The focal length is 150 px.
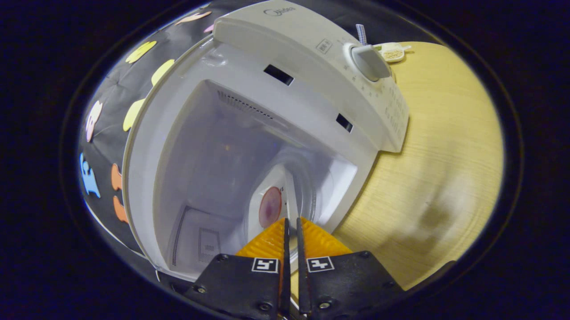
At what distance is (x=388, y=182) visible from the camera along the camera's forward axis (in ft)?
0.51

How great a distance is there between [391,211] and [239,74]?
0.23 meters

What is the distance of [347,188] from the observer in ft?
0.54

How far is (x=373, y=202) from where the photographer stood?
0.532ft

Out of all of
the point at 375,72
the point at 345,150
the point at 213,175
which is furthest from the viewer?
the point at 213,175

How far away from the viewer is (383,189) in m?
0.16

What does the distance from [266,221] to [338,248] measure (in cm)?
13.2

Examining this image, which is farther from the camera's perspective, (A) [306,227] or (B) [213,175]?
(B) [213,175]

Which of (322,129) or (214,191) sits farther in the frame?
(214,191)

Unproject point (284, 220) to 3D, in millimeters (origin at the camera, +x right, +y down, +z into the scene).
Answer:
(-2, 65, 133)

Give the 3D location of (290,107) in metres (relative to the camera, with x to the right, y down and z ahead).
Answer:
(0.003, -0.051, 0.106)

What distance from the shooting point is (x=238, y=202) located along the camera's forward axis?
390 mm

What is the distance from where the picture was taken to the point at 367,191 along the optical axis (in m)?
0.18

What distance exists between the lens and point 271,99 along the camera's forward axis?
0.323 feet

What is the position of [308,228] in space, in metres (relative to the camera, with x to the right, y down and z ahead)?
(0.020, 0.066, 0.114)

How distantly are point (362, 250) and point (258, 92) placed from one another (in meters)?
0.23

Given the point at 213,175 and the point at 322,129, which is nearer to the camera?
the point at 322,129

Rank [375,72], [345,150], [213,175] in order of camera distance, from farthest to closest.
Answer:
1. [213,175]
2. [345,150]
3. [375,72]

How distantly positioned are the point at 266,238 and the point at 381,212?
149 mm

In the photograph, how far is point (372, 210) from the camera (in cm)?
15.8

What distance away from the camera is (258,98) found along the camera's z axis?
9.5cm

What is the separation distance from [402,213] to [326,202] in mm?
108
